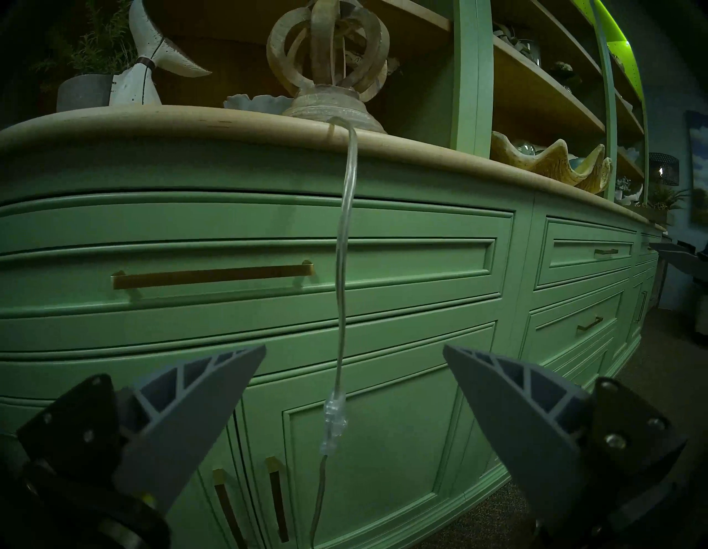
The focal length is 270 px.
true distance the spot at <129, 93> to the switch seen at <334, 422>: 0.441 m
